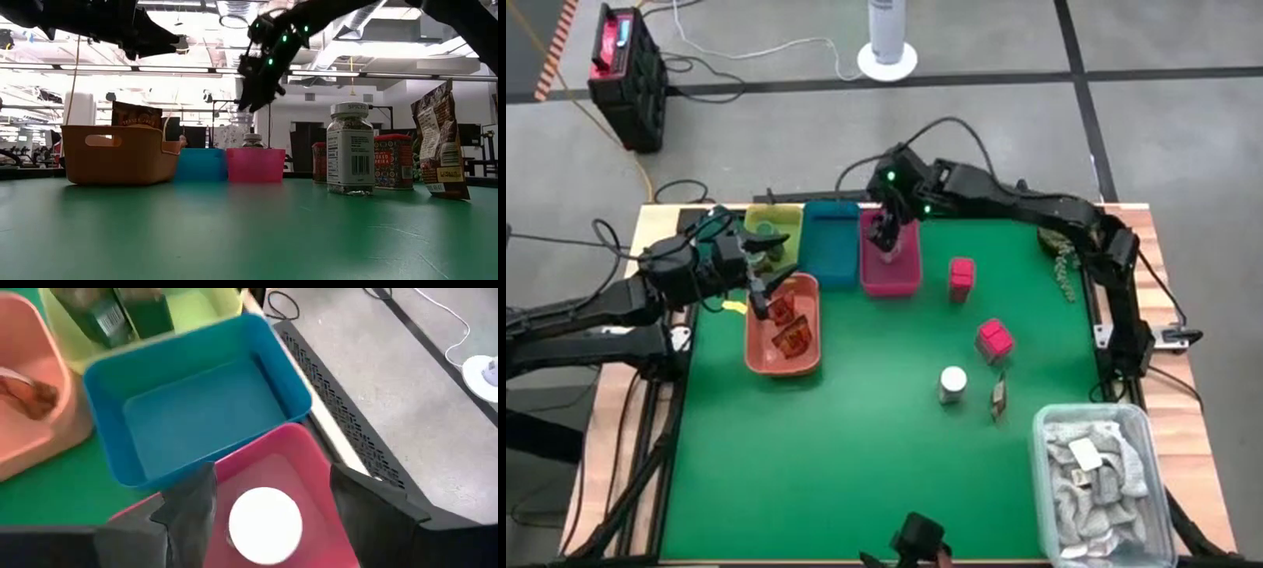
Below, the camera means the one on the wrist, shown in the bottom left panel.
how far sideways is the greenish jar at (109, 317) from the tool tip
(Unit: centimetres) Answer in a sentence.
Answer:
The lateral offset of the greenish jar at (109, 317) from the gripper fingertips is 16.5 centimetres to the left.
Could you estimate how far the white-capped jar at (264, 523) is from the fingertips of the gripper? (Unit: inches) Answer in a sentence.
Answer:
From the fingertips, the distance to the white-capped jar at (264, 523) comes to 2.7 inches.
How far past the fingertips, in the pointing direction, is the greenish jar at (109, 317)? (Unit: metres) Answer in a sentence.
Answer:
The along-axis distance from the fingertips to the greenish jar at (109, 317) works out to 0.194 metres.
